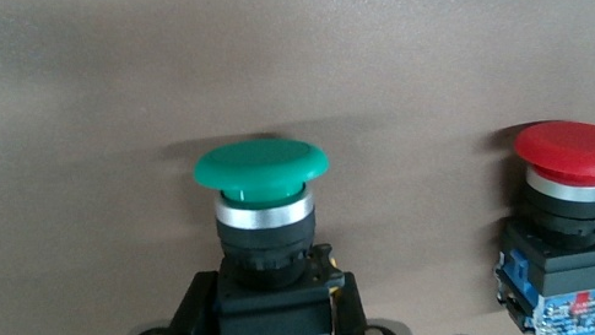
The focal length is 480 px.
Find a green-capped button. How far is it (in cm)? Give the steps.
Position in the image: (260, 173)
Edges: (194, 173), (322, 173)
Size in the image = 322 - 194 = 128 px
Physical size: about 3.7 cm
Distance from the camera = focal length * physical size / size in the image = 480 * 3.7 / 128 = 13.9 cm
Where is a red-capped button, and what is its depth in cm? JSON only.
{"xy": [571, 152], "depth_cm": 15.4}
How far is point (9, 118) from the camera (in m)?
0.151
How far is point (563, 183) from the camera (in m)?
0.155
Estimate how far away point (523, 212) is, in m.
0.181
